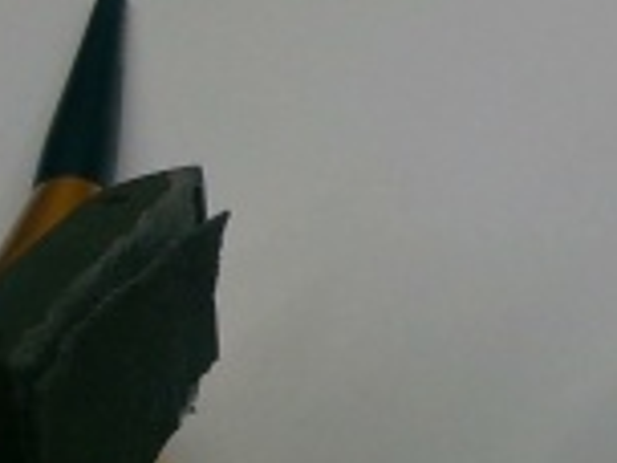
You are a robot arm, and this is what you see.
Which of pixel (379, 237) or pixel (119, 326) is the shorter distance from the camera?
pixel (119, 326)

Which of pixel (525, 444) or pixel (261, 225) is the shorter distance from the camera?
pixel (525, 444)

Which of pixel (387, 221) or pixel (225, 416) is the shorter distance from the camera?
pixel (225, 416)

How much distance separates the camera from pixel (598, 310)?
about 7.7 inches

Measure how far pixel (598, 310) and pixel (261, 225) are from each other.
about 3.3 inches

